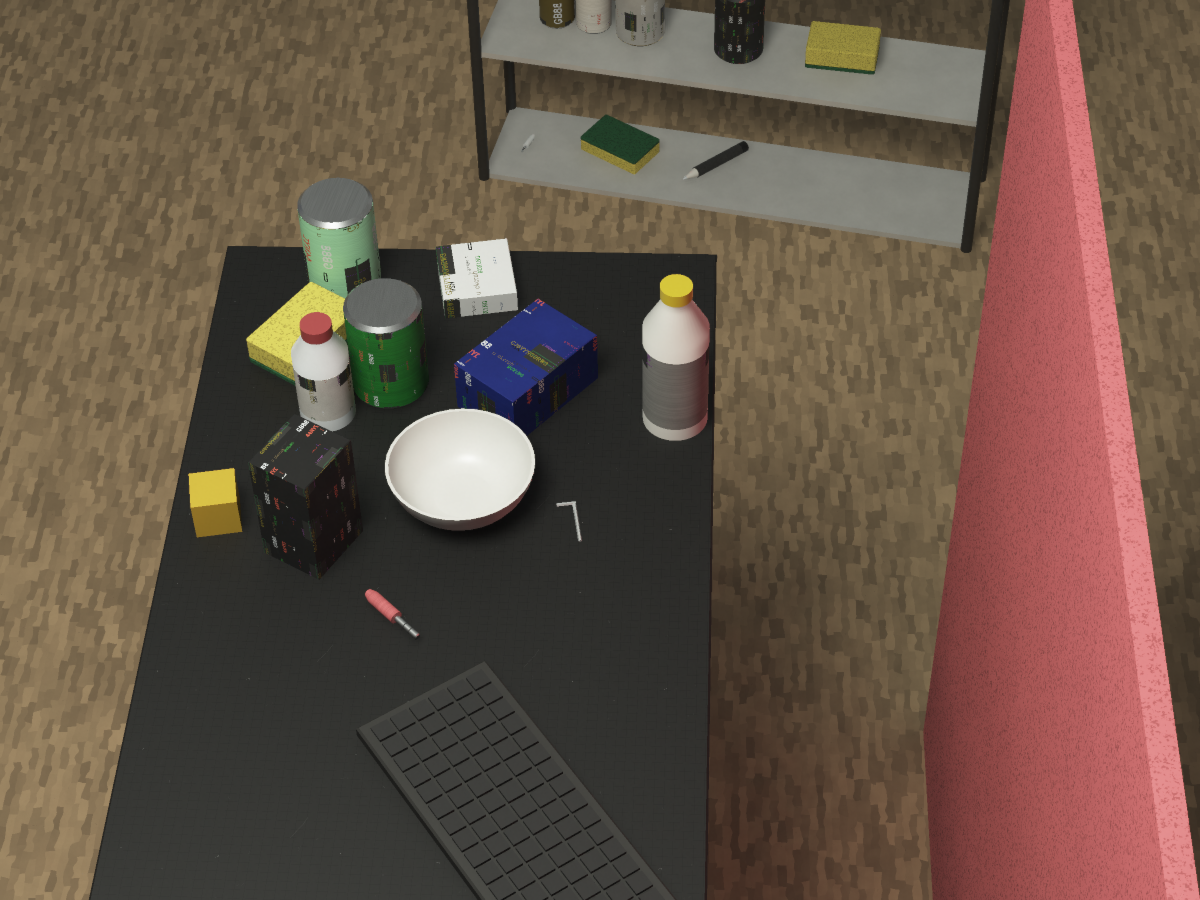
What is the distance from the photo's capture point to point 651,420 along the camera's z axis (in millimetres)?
2311

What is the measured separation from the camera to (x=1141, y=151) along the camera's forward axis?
3.848 metres

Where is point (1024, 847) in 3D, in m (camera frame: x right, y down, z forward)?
(0.372, 0.349, 2.141)

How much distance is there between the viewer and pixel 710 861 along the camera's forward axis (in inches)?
117.23

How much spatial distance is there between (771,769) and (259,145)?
4.685ft

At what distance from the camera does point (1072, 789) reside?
1878mm

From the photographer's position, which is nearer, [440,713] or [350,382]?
[440,713]

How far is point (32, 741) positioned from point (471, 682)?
1191mm

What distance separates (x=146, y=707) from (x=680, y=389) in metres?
0.565

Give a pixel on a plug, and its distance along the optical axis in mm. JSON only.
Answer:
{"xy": [389, 611], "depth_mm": 2168}

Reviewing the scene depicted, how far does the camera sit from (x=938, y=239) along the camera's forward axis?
12.154 ft

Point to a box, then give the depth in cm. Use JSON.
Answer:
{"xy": [306, 496], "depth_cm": 212.4}

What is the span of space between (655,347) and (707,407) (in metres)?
0.114

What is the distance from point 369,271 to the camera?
243.0 cm

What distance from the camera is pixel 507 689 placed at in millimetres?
2106

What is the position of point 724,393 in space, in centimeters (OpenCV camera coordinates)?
(17.9, -8.1, 350.8)

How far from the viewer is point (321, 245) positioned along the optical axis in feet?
7.834

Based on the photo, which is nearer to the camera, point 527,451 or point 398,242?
point 527,451

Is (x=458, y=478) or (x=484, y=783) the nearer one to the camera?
(x=484, y=783)
